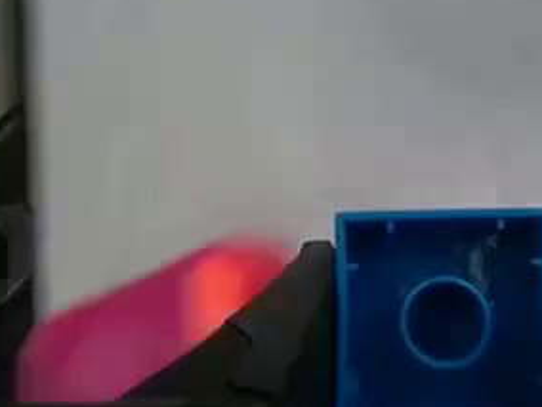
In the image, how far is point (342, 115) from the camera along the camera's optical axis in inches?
10.58

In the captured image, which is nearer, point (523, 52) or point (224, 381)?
point (224, 381)

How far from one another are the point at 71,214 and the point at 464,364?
0.334 metres

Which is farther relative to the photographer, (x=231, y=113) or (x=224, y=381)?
(x=231, y=113)

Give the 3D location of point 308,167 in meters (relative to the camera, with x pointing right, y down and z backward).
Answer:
(0.017, -0.016, -0.278)

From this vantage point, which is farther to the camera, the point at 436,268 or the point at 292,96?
the point at 292,96

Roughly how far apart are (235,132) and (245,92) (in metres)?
0.020

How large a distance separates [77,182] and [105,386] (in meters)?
0.169

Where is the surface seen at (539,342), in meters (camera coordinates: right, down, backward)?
(0.038, 0.020, -0.084)

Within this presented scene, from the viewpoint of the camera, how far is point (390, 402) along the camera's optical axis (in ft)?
0.285

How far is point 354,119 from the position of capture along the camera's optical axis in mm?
265

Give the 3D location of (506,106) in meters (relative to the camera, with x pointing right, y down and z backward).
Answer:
(0.087, -0.036, -0.220)

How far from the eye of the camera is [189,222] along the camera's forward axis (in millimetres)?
323

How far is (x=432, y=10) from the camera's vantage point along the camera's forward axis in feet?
0.802

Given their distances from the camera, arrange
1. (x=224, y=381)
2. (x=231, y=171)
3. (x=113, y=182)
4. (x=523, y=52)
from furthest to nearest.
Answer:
(x=113, y=182), (x=231, y=171), (x=523, y=52), (x=224, y=381)

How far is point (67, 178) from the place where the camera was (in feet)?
1.285

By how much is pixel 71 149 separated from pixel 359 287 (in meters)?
0.332

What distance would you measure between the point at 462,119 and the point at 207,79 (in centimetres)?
14.4

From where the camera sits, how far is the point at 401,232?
0.299 ft

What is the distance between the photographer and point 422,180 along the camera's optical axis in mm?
241

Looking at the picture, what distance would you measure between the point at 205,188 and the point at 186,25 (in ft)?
0.299

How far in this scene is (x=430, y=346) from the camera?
3.51 inches

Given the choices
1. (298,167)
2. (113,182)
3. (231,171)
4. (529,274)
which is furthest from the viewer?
(113,182)
